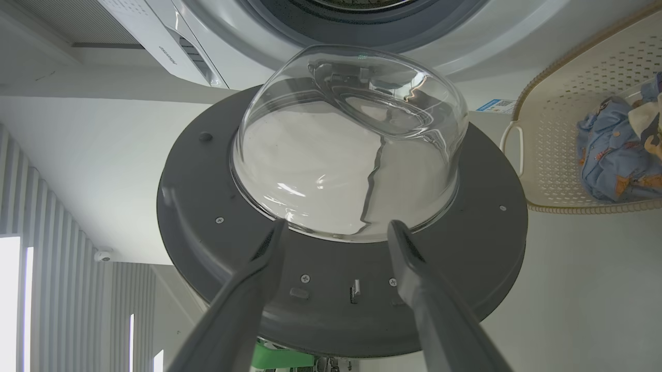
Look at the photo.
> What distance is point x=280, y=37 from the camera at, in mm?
Roughly 398 millimeters from the viewpoint.
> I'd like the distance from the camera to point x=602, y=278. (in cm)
Close to 39.0 centimeters.
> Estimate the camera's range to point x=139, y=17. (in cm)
The depth is 36.5 centimeters.
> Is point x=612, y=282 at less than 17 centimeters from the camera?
nope
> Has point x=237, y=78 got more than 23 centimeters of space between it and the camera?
yep
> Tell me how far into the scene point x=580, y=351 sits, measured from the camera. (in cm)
It's 41.1 centimeters away.
